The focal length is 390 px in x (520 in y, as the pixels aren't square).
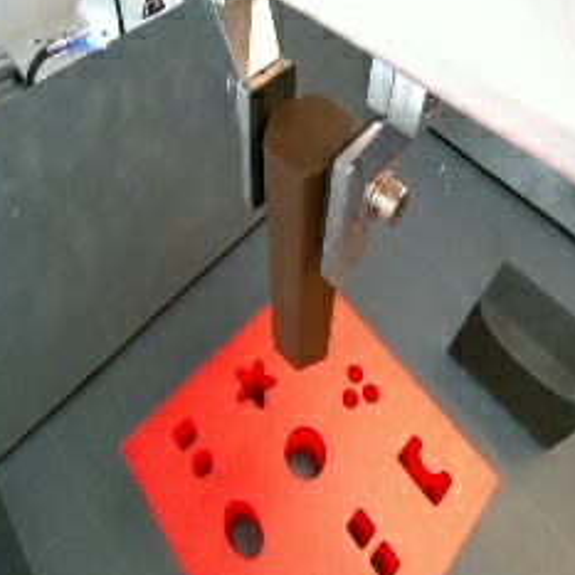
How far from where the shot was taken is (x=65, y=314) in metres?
0.376

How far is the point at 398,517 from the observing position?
31.0cm

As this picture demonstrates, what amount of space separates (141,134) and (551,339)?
477 millimetres

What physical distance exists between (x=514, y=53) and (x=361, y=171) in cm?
5.2

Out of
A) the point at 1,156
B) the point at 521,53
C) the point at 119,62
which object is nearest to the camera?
the point at 521,53

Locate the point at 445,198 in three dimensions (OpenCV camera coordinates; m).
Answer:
(0.219, -0.092, 0.543)

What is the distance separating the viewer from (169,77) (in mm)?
415

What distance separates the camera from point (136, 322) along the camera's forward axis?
0.419 meters

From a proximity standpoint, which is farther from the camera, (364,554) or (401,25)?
(364,554)

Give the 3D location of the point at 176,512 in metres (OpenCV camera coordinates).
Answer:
(-0.089, 0.135, 0.302)

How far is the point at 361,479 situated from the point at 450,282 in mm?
244

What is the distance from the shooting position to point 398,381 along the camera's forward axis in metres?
0.363

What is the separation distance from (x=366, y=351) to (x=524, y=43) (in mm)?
322

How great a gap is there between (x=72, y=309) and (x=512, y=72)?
1.331 feet

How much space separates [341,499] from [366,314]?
0.595 ft

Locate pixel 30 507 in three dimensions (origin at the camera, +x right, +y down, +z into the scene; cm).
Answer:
(-23.6, 15.2, 34.3)

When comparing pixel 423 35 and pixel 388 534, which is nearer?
pixel 423 35

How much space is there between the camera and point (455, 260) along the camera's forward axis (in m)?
0.495

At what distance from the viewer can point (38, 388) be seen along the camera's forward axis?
0.368m

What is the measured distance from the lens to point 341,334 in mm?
383

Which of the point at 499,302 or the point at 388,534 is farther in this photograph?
the point at 499,302

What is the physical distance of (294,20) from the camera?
1.660 ft

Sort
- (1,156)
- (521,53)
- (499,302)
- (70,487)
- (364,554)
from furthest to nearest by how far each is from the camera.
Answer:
(499,302)
(70,487)
(1,156)
(364,554)
(521,53)
